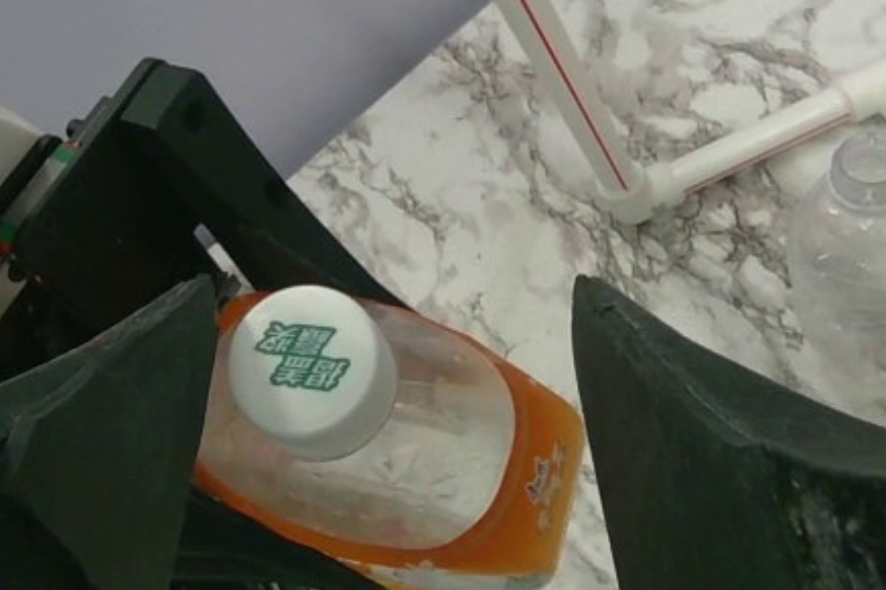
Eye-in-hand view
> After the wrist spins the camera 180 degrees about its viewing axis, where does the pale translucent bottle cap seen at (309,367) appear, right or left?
right
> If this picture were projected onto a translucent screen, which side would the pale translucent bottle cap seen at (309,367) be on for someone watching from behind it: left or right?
right
